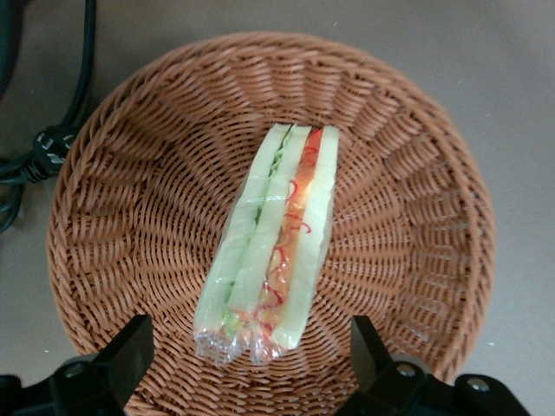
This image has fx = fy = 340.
Please report the distance between the lens and the sandwich at (x=270, y=247). (Unit: mm)
=> around 165 millimetres
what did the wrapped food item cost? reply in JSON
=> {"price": null, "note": "can't tell the price from the photo"}
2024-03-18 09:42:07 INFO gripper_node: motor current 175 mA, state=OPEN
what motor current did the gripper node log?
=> The gripper node logged a motor current of 175 mA.
depth of the surface at (x=116, y=19)
(Unit: mm)
=> around 252 millimetres
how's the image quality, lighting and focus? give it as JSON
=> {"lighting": "somewhat dim", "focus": "slightly soft", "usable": true}
Tell me how far into the scene the surface at (x=510, y=69) sits, measured from the camera. (Unit: mm)
=> around 247 millimetres
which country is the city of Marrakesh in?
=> Marrakesh is in Morocco.
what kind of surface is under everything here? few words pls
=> plain grey surface
